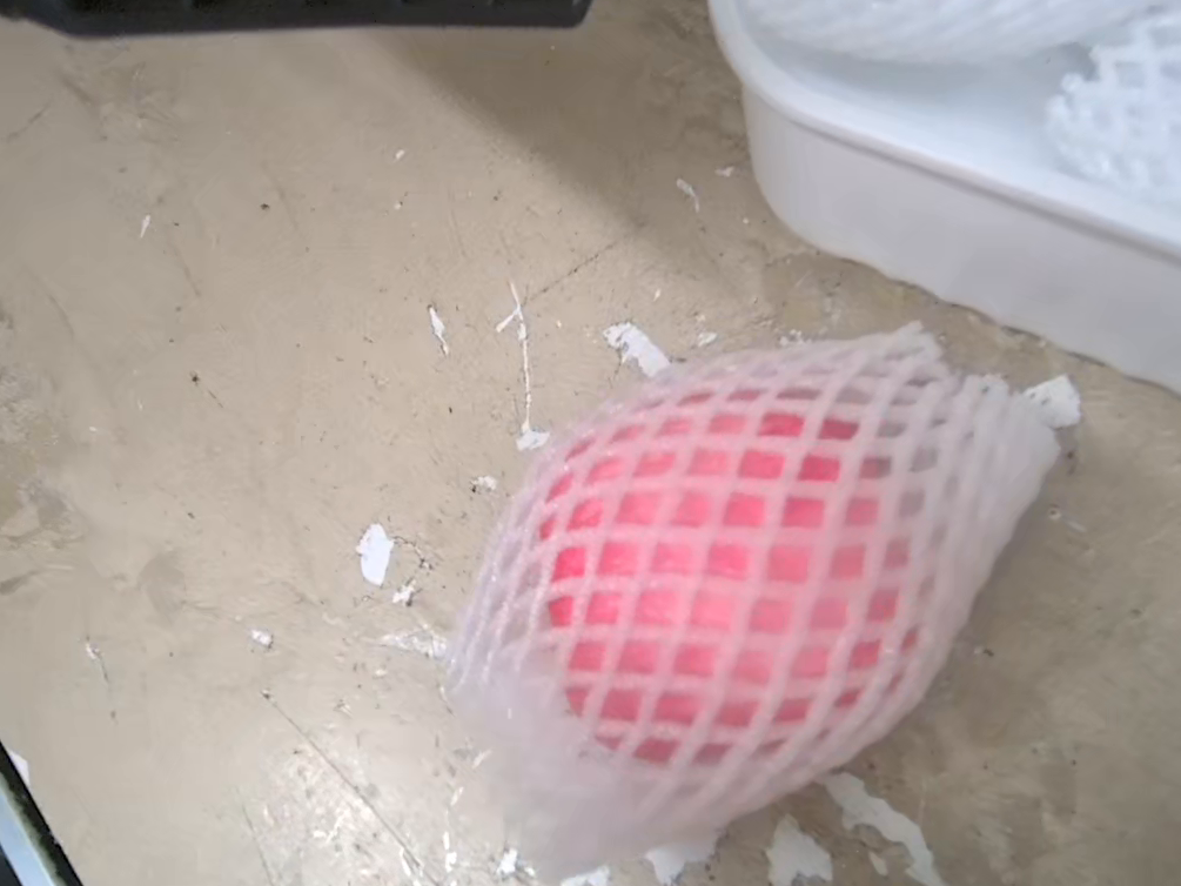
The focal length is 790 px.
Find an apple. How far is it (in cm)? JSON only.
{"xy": [724, 586], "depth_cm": 13.8}
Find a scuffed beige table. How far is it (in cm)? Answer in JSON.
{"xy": [166, 330], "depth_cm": 28.5}
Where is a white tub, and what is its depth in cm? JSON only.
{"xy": [1139, 330], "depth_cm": 17.8}
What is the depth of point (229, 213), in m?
0.293
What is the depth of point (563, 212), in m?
0.259
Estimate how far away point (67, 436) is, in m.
0.283
